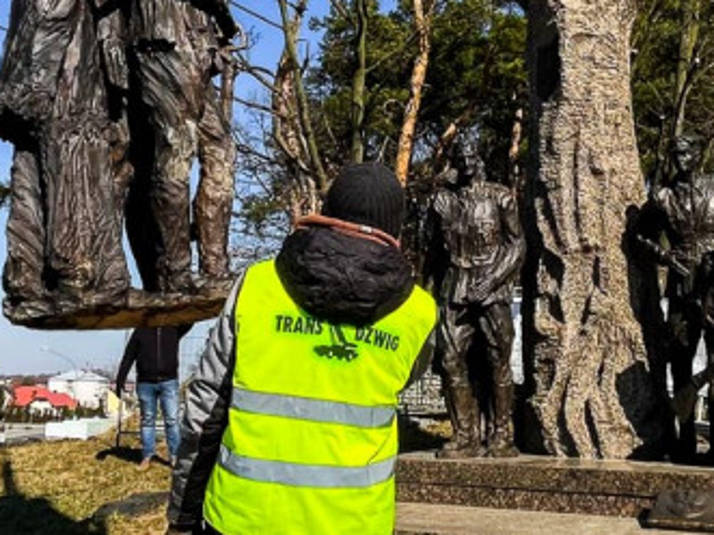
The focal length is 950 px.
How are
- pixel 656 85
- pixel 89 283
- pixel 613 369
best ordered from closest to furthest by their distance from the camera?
pixel 89 283
pixel 613 369
pixel 656 85

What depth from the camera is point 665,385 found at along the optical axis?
24.3 feet

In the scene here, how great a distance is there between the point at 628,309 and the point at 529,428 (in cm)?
123

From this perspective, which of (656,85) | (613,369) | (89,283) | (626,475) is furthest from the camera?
(656,85)

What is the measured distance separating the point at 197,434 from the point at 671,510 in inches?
141

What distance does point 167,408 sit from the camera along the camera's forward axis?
8.85 metres

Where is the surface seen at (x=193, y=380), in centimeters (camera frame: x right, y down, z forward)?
(-37, 26, 233)

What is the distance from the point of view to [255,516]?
2.15m

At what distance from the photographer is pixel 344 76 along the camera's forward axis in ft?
52.5

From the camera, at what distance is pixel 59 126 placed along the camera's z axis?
14.8 ft

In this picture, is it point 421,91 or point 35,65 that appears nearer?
point 35,65

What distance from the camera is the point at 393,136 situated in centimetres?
1523

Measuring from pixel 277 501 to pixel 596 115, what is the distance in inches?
239

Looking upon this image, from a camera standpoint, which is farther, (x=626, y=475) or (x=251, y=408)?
(x=626, y=475)

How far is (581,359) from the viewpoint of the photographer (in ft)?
24.2

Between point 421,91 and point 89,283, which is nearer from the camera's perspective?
point 89,283

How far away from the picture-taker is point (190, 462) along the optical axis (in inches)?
94.8

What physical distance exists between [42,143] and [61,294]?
0.72 metres

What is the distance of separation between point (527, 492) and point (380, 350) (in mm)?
4268

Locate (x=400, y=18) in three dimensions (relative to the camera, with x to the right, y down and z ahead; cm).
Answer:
(74, -412, 1526)

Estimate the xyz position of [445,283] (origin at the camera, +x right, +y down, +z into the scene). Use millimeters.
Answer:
(747, 112, 7764)

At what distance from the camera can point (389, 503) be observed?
231cm

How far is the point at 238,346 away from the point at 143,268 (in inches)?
107
